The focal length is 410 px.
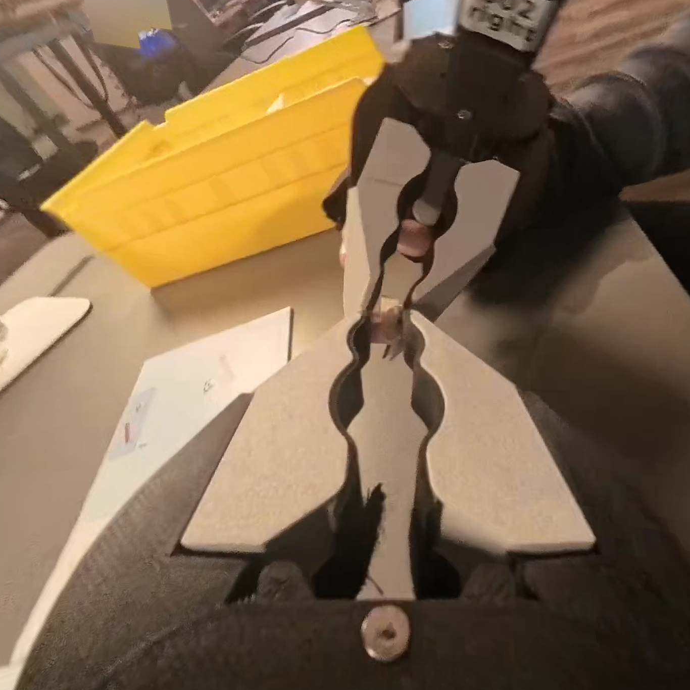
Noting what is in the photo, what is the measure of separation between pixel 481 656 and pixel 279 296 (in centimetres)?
30.1

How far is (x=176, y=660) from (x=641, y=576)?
6.3cm

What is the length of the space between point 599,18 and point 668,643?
338.8 centimetres

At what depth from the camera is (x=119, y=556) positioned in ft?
0.216

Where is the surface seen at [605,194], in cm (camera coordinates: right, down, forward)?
(17.4, -9.9, 25.2)

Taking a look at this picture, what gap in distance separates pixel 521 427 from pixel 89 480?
0.273 meters

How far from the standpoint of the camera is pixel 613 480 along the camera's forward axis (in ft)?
0.224

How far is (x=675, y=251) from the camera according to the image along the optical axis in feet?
0.955

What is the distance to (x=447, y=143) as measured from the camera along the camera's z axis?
18.8 cm

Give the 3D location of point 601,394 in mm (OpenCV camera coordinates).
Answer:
(114, 22, 165)

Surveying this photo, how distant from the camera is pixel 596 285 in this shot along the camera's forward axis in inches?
8.14

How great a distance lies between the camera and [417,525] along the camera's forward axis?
161mm

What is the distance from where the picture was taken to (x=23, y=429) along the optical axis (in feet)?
1.120

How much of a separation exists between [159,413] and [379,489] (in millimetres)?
172

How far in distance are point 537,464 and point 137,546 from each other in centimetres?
6.9

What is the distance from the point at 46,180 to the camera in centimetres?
245.6

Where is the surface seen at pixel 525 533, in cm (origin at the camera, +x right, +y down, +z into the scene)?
(3.0, 3.1, 6.2)

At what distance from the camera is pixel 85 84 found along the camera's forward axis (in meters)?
2.741
